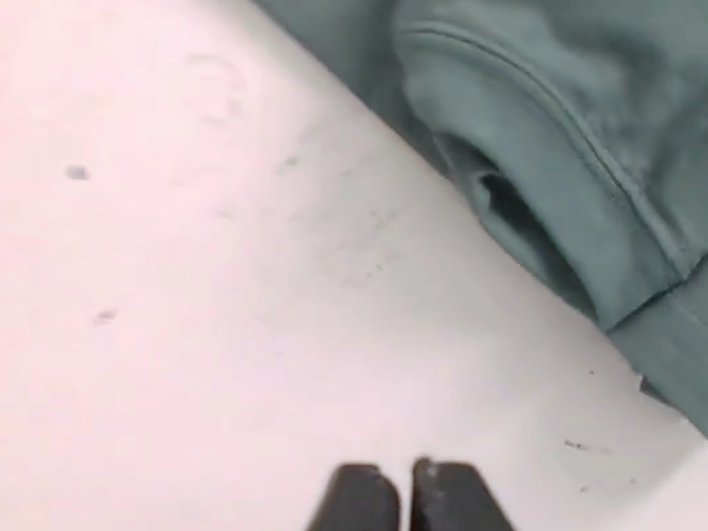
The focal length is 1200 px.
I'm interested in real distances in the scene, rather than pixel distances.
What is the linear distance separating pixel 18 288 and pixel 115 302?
3.4 cm

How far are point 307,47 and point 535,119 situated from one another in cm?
8.4

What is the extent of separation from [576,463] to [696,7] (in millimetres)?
136

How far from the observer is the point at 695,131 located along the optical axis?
325 millimetres

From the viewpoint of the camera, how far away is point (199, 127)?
379 mm

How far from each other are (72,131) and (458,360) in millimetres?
143

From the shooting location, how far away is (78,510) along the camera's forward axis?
1.277 ft

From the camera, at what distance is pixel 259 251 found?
1.232ft

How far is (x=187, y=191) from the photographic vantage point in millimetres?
380

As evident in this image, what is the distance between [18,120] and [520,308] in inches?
6.78

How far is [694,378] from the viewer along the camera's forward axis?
1.065ft

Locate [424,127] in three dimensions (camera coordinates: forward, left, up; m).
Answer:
(0.357, -0.021, 0.041)

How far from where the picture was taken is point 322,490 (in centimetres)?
37.3

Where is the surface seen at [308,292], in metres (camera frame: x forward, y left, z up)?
(0.373, 0.014, -0.008)

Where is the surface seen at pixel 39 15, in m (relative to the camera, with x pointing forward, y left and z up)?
(0.389, 0.101, 0.081)

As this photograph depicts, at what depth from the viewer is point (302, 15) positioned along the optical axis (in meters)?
0.364

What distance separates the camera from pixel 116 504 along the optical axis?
38.6 centimetres

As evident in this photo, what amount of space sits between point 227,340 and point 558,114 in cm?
12.9
